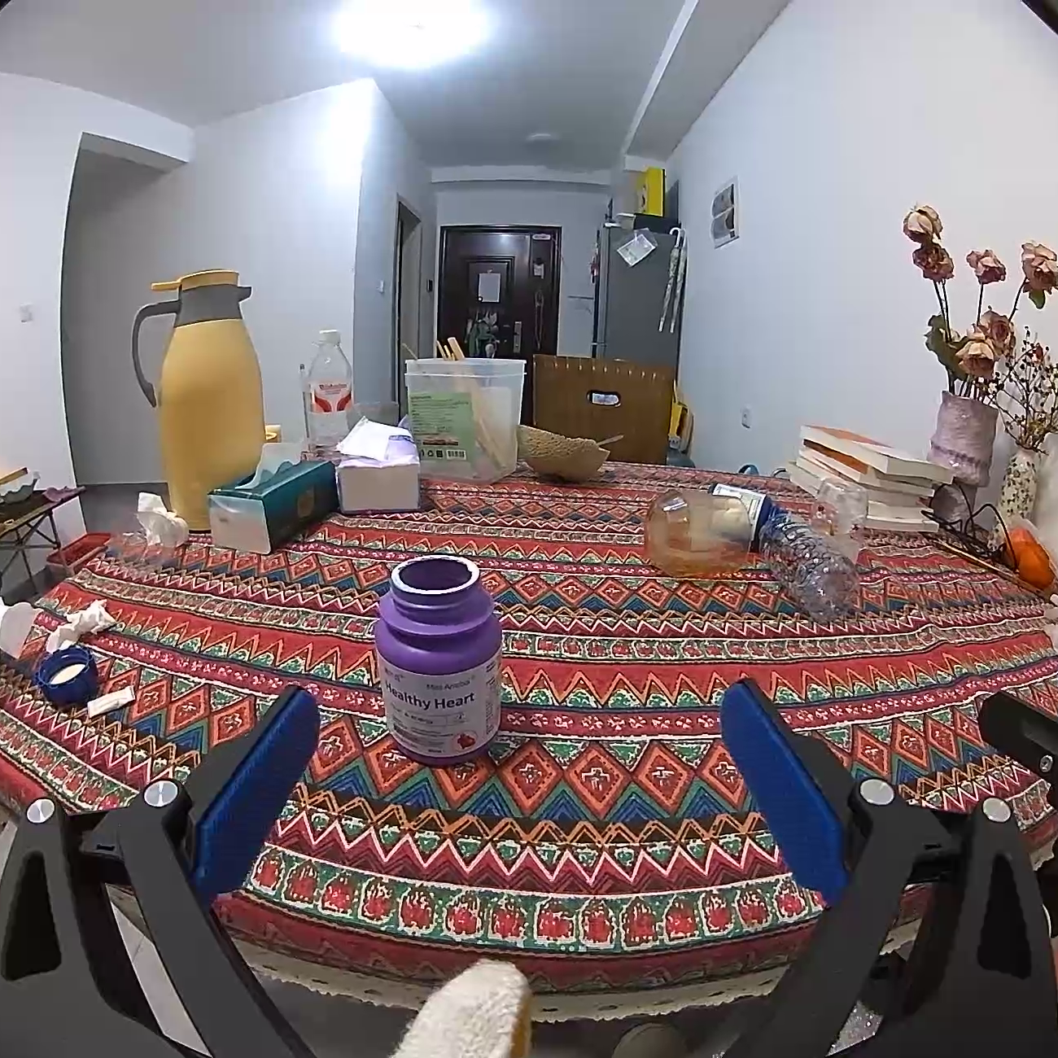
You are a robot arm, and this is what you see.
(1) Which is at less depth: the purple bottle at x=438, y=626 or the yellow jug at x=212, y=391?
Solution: the purple bottle
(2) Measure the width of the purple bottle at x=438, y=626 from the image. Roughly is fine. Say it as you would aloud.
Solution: two inches
